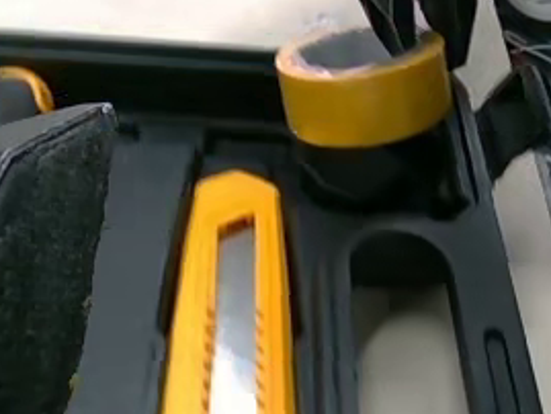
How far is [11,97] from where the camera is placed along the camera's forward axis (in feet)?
0.765

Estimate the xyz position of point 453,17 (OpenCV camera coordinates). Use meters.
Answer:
(0.052, -0.055, 0.229)

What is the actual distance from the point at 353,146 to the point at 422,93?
2.3 cm

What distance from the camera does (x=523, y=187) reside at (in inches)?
11.09

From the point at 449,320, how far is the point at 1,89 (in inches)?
5.66

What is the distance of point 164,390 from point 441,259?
75mm

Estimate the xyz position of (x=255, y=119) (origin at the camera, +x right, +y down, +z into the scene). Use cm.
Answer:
(-0.6, -2.7, 25.3)

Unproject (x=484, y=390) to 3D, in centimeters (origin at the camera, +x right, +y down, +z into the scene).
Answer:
(4.5, 3.9, 17.0)

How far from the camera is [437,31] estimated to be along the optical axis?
23.1cm

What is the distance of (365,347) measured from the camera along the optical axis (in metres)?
0.226

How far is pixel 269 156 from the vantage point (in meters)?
0.249

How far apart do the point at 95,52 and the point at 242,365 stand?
0.108 metres

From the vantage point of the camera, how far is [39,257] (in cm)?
7.9

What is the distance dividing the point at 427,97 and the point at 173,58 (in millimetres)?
78

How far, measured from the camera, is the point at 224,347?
0.195 m

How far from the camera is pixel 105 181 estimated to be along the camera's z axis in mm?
102

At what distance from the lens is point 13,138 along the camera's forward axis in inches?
3.26

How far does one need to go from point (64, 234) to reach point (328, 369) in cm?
11.0
